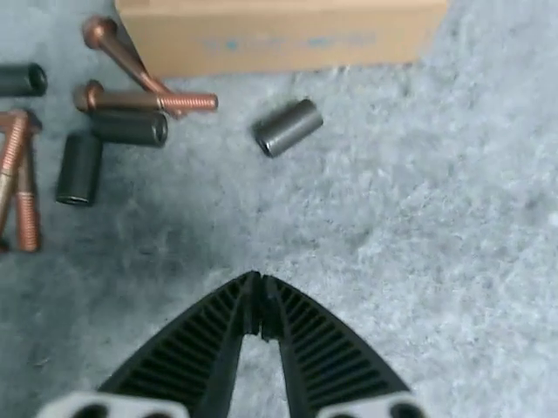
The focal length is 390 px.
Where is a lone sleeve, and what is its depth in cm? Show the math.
Position in the image: (288, 128)
Opposite edges: (257, 144), (317, 108)
Apparent size = √((317 − 257)² + (144 − 108)²) = 70 px
Physical size ≈ 3.6 cm
Distance = focal length × physical size / apparent size = 390 × 3.6 / 70 = 20.1 cm
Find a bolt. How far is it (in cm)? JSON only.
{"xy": [144, 99], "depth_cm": 20.4}
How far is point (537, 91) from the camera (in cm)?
22.5
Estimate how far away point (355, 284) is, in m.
0.193
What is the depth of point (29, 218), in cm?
19.6
